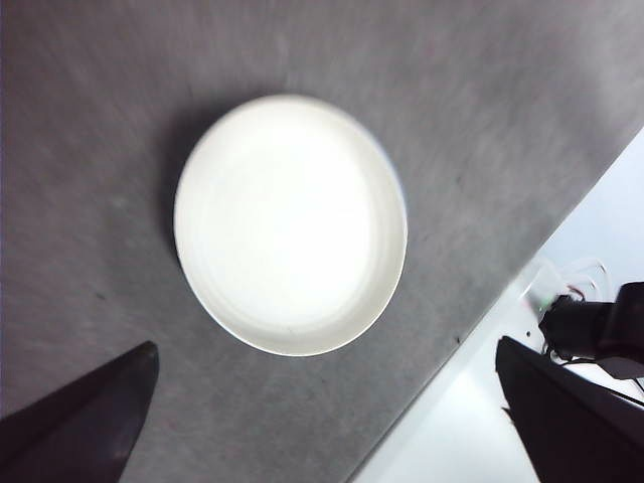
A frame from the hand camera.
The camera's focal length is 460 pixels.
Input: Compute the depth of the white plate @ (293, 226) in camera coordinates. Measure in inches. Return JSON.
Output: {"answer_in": 15.3}
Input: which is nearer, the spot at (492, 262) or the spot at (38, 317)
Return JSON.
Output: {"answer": "spot at (38, 317)"}
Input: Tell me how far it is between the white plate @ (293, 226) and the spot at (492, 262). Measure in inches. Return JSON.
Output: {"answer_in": 9.2}
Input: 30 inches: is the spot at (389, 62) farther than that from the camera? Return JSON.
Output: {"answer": false}
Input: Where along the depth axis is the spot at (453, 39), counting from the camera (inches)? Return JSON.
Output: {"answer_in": 18.8}
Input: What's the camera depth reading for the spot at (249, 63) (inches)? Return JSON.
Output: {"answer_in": 15.2}
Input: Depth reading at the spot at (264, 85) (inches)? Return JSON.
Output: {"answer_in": 15.4}
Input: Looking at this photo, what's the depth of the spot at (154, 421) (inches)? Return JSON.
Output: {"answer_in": 13.6}
